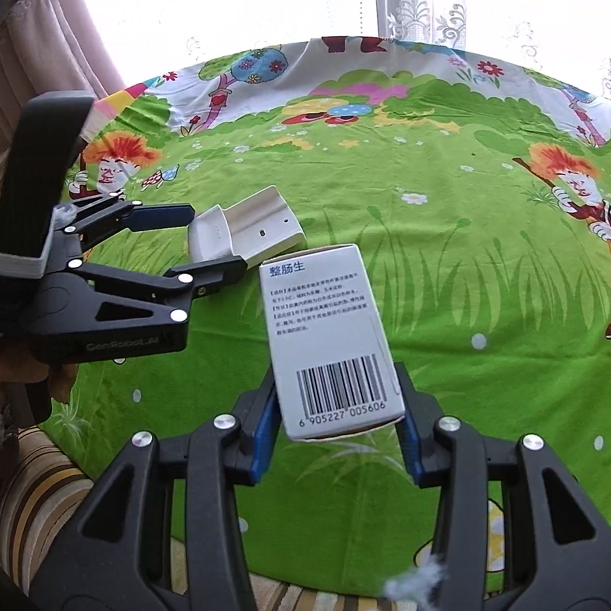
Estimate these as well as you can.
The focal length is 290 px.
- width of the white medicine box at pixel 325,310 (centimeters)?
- My estimate is 3.9 cm.
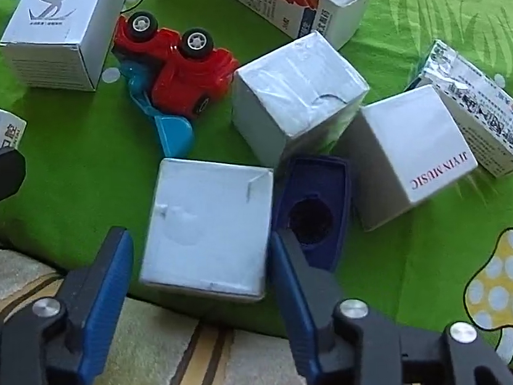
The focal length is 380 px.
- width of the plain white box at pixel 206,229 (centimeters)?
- My estimate is 3.9 cm.
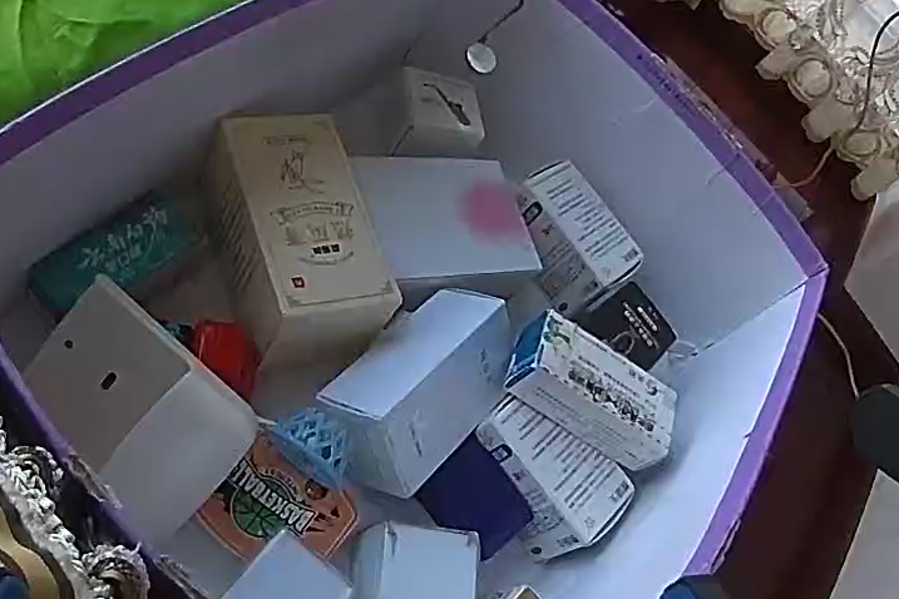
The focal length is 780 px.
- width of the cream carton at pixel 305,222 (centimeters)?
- My estimate is 6.2 cm.
